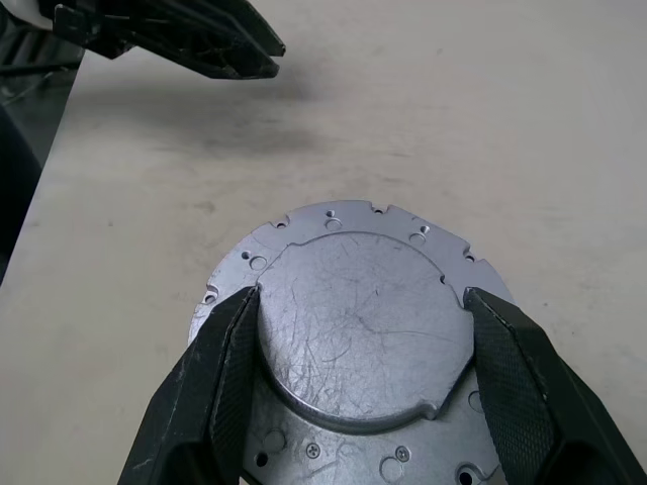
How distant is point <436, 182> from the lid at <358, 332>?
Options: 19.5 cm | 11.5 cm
11.5 cm
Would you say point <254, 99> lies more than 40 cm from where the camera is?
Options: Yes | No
No
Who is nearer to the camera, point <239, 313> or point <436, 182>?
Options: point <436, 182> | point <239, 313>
point <239, 313>
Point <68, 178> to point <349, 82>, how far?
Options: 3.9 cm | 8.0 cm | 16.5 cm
16.5 cm
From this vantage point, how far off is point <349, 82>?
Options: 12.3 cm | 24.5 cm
24.5 cm
